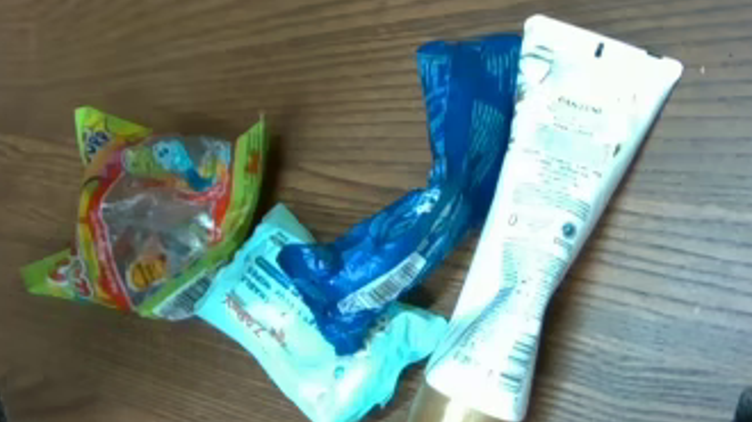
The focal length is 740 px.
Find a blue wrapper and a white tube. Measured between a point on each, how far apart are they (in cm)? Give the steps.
Blue wrapper: at (354, 274), depth: about 35.3 cm
White tube: at (595, 83), depth: about 35.3 cm
Offset across the image: about 14.7 cm
Depth offset = 35.3 - 35.3 = 0.0 cm
Straight-line distance = sqrt(offset across the image^2 + depth offset^2) = sqrt(14.7^2 + 0.0^2) = 14.7 cm
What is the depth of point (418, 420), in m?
0.326
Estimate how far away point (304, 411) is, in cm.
36.8
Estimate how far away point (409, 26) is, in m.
0.433
